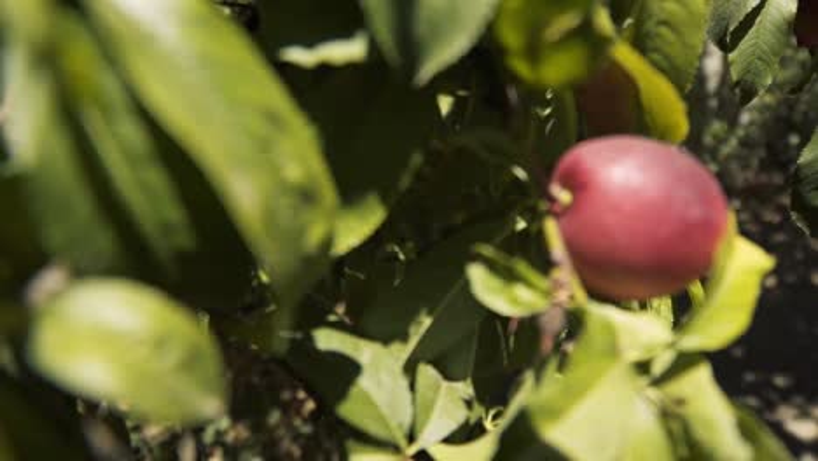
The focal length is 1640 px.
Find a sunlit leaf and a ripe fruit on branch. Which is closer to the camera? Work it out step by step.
Sunlit leaf: at (130, 351), depth ~ 37.5 cm
Ripe fruit on branch: at (637, 215), depth ~ 46.5 cm
Comparison: 37.5 < 46.5
Closer to the camera: sunlit leaf
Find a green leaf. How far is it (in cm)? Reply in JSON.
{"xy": [123, 147], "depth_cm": 40.8}
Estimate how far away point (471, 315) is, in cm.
53.2
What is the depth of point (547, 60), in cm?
45.8
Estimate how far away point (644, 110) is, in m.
0.512
